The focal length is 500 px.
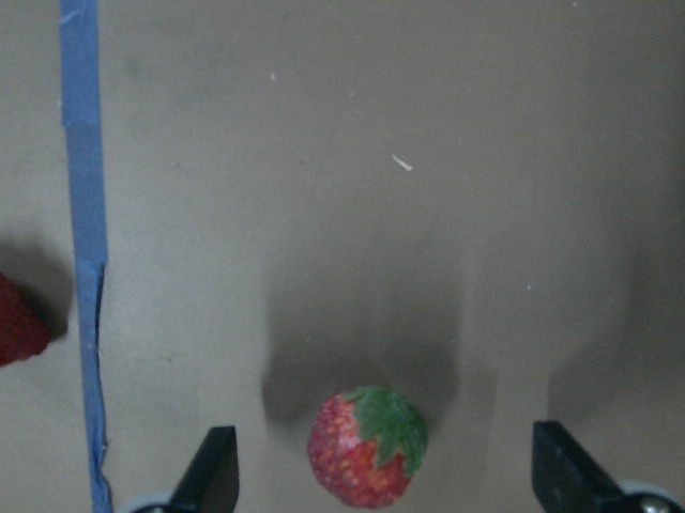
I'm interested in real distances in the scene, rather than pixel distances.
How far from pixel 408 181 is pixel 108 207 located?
8.5 cm

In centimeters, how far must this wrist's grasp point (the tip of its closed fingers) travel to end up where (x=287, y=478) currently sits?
3.4

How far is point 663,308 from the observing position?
5.72 inches

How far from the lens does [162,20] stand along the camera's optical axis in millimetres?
129

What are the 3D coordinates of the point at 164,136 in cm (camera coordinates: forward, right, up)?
(13.6, -4.9, 3.3)

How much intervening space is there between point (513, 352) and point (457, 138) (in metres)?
0.066

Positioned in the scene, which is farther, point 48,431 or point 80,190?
point 48,431

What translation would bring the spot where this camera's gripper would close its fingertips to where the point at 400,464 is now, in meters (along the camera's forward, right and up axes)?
(-0.030, 0.003, 0.004)

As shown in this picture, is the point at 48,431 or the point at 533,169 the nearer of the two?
the point at 533,169

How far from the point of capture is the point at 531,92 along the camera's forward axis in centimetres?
13.1

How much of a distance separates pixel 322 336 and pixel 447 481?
0.065m

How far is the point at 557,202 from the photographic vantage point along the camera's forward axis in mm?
138

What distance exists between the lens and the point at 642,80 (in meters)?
0.130

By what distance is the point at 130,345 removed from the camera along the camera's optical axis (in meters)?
0.152

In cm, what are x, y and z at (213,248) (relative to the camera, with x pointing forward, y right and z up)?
(14.4, -3.8, 0.3)

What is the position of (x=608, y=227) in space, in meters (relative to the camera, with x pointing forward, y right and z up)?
(0.140, 0.074, 0.009)

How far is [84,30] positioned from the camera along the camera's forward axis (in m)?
0.130

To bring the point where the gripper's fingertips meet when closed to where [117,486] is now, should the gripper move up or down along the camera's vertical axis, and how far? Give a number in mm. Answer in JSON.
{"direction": "down", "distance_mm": 19}

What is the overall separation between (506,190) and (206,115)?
85 mm

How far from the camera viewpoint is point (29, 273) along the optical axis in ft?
0.483

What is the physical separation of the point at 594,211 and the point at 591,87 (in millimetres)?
33

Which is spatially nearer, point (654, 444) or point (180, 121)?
point (180, 121)

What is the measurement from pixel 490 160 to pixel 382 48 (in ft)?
0.136

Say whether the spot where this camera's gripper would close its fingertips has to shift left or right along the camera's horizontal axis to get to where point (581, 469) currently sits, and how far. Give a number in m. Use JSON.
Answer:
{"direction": "right", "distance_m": 0.044}

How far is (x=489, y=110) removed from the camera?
132 mm
